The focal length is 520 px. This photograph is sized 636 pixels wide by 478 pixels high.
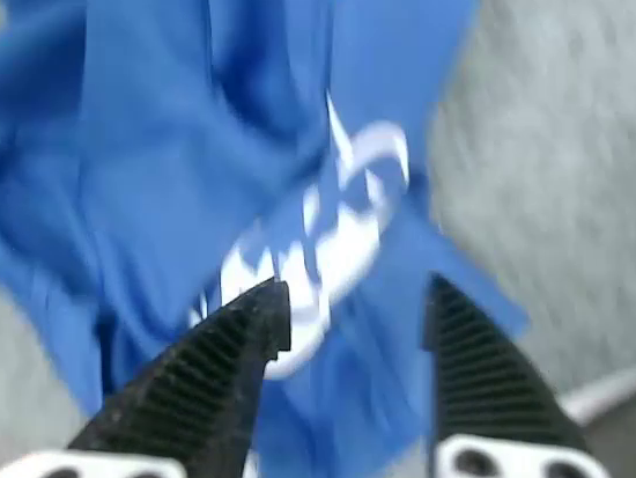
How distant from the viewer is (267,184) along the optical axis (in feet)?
0.641

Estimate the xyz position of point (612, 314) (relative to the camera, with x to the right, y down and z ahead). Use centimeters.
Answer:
(12.6, 3.2, 22.7)

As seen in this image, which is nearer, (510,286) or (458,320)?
(458,320)

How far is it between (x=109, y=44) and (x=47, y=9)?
0.071 feet

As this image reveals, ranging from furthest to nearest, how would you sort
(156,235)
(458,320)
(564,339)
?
(564,339) → (156,235) → (458,320)

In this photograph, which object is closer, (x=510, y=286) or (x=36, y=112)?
(x=36, y=112)

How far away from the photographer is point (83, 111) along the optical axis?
186 mm

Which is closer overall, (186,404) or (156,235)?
(186,404)

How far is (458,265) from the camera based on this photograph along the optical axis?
209mm

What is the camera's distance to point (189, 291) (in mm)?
206

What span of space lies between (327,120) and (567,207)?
0.334ft

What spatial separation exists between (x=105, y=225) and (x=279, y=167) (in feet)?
0.229

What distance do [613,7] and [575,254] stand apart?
3.68 inches

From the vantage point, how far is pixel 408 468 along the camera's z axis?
0.825ft

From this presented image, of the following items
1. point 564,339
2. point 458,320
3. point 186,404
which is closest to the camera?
point 186,404

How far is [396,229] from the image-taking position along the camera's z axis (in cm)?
20.3

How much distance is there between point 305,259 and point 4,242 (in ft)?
0.370

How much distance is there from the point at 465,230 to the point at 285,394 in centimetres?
10.3

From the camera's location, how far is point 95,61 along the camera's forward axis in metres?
0.179

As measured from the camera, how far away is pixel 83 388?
0.699ft

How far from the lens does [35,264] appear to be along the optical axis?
200 mm

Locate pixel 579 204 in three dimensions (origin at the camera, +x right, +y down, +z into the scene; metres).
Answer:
(0.104, -0.014, 0.208)

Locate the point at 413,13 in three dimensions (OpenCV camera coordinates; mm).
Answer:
(33, -78, 179)
